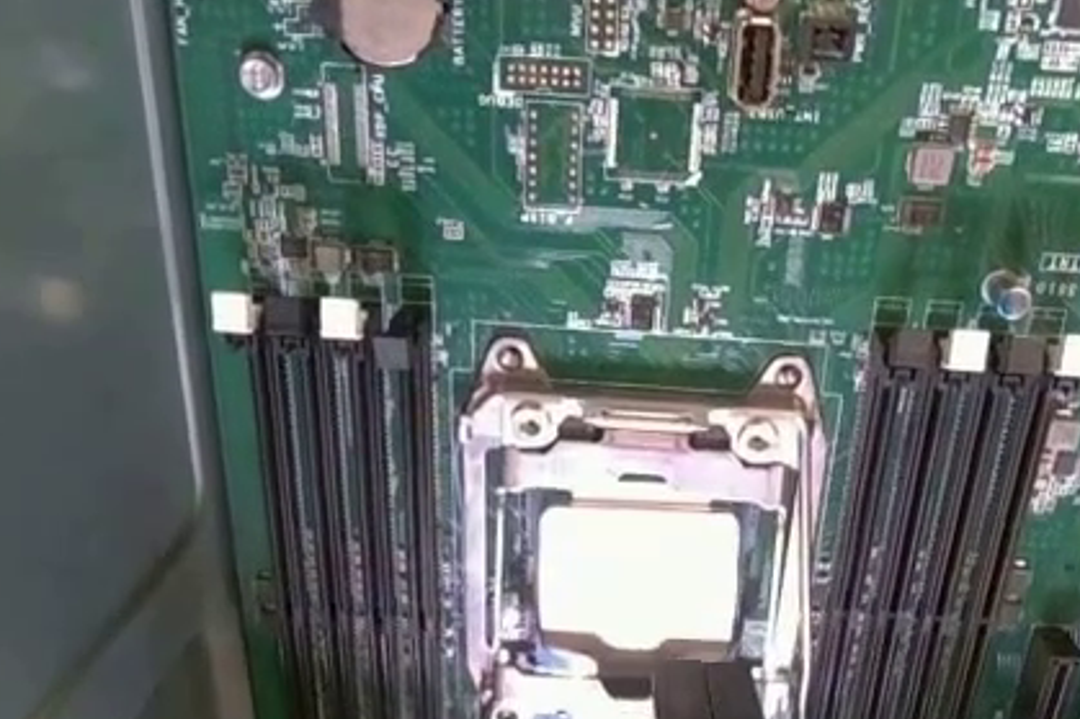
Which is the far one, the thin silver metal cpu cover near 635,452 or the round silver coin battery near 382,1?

Looks like the thin silver metal cpu cover.

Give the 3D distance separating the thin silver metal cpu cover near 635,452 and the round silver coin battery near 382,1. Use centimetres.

It's about 9.6 cm.

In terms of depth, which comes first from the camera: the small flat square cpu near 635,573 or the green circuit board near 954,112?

The green circuit board is the nearer one.

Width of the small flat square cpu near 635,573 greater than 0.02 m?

Yes.

